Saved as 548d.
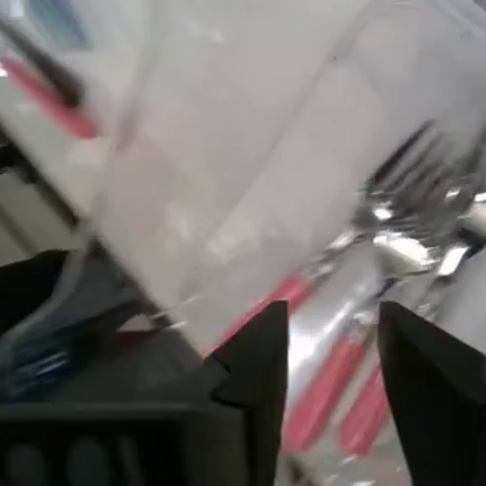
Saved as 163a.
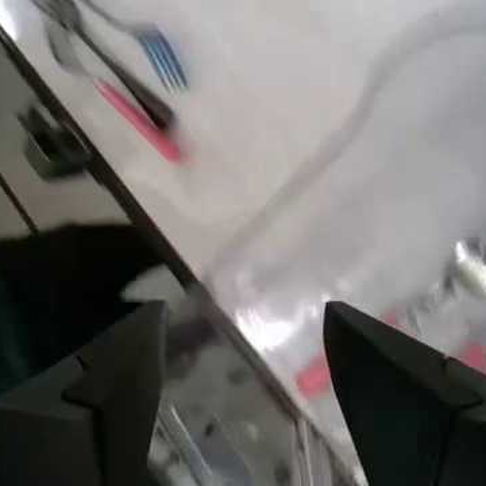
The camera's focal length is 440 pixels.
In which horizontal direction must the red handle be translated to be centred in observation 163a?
right
